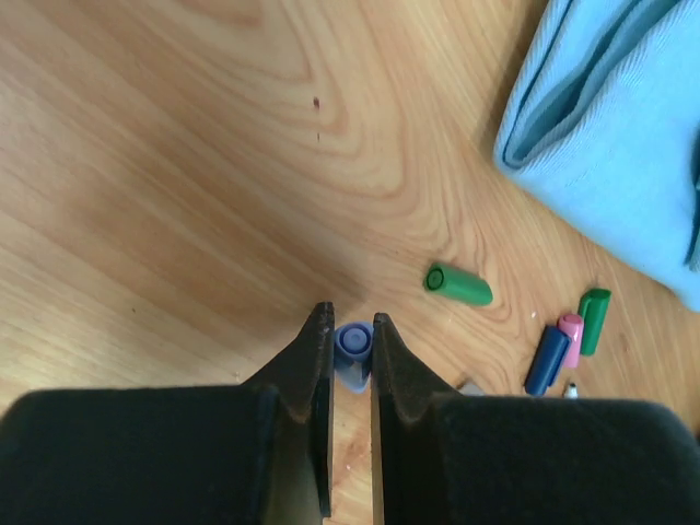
The actual distance between the cloth seen at (613, 131) and the small blue plastic cap seen at (352, 340) is close to 0.115 m.
The table seen at (164, 164) sits 0.109 m from the camera.
In the comparison between the small blue plastic cap seen at (352, 340) and the cloth seen at (613, 131), the closer to the camera is the small blue plastic cap.
